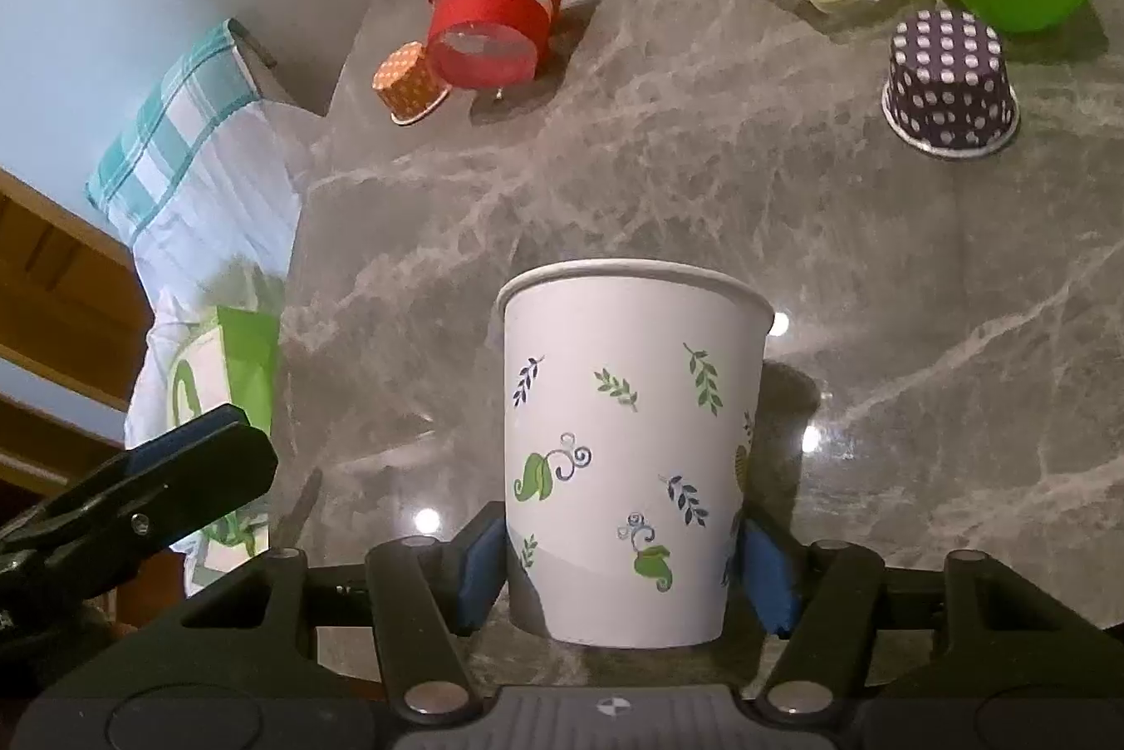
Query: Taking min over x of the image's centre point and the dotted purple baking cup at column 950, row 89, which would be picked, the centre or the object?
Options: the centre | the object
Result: the centre
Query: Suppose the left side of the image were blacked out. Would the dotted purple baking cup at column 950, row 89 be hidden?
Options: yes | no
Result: no
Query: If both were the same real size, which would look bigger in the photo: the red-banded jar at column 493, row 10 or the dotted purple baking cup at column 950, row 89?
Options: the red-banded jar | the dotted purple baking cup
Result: the dotted purple baking cup
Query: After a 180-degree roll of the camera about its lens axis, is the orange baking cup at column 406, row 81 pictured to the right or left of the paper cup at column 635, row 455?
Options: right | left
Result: right
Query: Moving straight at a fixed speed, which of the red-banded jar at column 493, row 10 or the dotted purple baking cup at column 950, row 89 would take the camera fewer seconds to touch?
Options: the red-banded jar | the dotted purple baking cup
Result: the dotted purple baking cup
